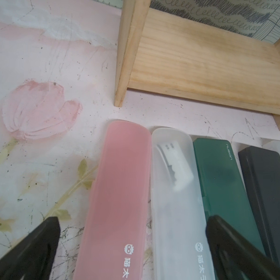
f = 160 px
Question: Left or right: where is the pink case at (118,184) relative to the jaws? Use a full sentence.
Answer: Aligning the TCP with the pink case at (118,184) requires a shift to the left.

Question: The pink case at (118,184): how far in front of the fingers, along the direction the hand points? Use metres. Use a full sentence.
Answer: The remaining forward travel before the fingers are even with the pink case at (118,184) is 0.101 metres.

